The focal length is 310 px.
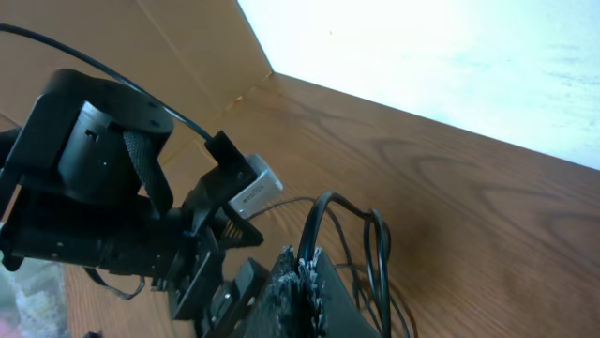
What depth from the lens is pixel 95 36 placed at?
687 mm

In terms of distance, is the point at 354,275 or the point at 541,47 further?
the point at 354,275

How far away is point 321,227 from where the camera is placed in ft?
1.763

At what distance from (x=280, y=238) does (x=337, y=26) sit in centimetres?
43.5

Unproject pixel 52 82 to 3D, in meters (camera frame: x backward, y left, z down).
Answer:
(-0.166, 0.135, -0.047)

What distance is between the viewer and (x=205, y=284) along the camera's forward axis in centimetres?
22.5

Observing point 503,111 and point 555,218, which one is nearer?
point 555,218

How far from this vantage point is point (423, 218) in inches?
18.61

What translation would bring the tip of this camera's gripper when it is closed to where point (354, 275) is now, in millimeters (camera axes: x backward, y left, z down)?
(-363, -87, 128)

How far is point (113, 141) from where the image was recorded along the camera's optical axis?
0.174 m

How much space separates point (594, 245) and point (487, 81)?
250 mm

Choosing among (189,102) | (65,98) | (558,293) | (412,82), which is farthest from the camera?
(189,102)

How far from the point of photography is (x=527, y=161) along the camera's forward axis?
464mm

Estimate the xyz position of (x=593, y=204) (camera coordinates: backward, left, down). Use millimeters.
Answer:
(-393, -386, 48)

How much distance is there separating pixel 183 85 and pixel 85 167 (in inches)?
28.96

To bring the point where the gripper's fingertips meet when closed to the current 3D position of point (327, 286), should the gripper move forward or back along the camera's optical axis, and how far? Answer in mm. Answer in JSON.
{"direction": "back", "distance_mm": 22}

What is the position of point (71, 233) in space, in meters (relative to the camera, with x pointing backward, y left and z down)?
(-0.192, 0.144, 0.042)

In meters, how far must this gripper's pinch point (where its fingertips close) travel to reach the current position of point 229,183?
0.152

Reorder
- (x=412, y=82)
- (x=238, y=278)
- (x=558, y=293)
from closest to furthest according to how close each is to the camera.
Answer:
(x=238, y=278)
(x=558, y=293)
(x=412, y=82)

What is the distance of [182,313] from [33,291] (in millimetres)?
915

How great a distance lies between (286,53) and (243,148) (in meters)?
0.297

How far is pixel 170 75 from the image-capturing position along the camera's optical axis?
0.814 m

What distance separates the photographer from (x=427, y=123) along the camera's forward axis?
59.5 cm

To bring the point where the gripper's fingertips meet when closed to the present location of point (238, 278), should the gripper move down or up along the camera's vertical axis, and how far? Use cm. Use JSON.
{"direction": "down", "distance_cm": 4.8}

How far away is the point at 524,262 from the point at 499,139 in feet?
0.708

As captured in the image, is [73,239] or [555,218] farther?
[555,218]

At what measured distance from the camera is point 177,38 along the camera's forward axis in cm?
78.9
